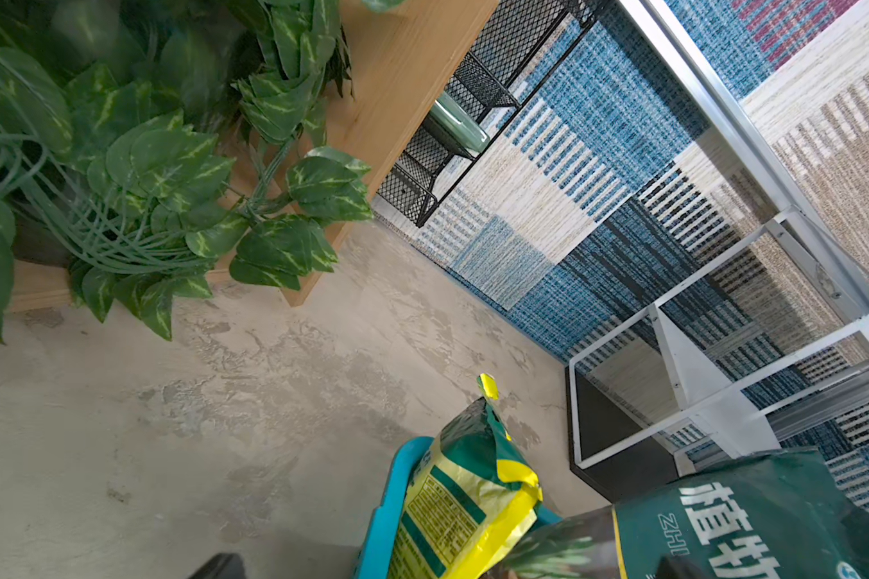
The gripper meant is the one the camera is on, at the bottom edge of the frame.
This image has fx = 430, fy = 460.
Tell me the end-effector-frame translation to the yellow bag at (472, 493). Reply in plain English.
Go 9 mm right, 90 mm down and 108 mm forward.
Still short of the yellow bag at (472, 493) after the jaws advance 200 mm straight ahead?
no
